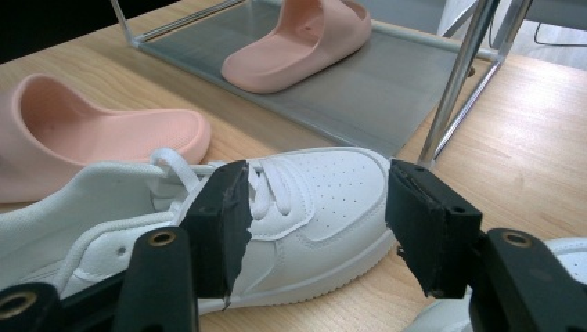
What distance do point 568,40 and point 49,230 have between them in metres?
2.374

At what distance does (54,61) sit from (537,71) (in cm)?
68.0

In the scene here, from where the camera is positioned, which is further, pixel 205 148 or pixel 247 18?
pixel 247 18

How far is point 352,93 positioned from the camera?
1.173ft

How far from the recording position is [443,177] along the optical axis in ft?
0.880

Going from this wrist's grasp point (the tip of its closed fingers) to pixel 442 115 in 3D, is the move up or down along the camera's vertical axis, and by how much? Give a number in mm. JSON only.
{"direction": "up", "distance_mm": 42}

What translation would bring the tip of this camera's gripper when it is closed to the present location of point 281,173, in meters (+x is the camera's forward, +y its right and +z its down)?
(0.074, -0.016, -0.002)

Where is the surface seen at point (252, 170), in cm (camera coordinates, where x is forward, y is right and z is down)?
(18.4, -2.5, 0.3)

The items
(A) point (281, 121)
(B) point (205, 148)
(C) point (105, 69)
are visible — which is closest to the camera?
(B) point (205, 148)

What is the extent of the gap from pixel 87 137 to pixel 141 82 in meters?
0.143

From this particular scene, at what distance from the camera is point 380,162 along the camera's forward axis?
0.676 feet

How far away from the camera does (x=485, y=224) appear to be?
0.234 m

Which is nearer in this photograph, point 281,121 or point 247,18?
point 281,121

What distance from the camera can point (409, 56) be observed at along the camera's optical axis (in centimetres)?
41.1

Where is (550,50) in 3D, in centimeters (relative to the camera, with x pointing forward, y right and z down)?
(166.2, 143.0, -64.1)

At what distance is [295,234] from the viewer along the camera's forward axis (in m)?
0.164

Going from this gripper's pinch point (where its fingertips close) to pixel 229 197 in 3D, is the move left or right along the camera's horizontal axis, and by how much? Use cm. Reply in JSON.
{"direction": "left", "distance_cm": 2.6}

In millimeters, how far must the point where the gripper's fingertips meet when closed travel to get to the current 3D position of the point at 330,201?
71

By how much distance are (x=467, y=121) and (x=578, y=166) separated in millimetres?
99

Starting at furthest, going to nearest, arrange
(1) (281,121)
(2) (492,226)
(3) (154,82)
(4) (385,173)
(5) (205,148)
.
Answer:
(3) (154,82)
(1) (281,121)
(5) (205,148)
(2) (492,226)
(4) (385,173)

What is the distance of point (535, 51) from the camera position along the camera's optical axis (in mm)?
1662

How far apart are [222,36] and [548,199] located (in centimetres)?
46.8

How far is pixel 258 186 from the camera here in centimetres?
17.5

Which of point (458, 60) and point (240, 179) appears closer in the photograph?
point (240, 179)

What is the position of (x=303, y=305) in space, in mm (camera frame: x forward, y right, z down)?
(199, 7, 93)

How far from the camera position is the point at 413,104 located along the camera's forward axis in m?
0.338

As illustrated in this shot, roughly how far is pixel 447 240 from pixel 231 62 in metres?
0.341
